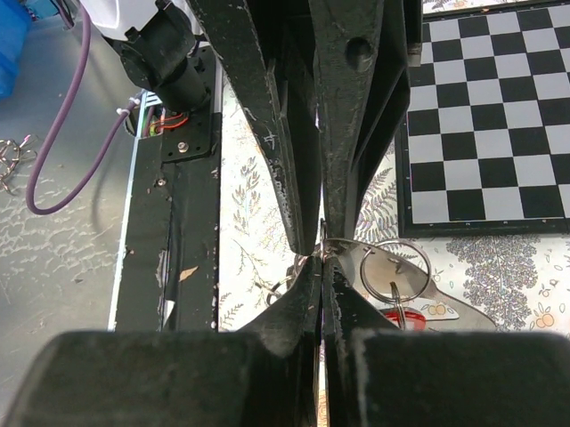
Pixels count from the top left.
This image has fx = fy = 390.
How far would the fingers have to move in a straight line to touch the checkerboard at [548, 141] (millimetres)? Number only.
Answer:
360
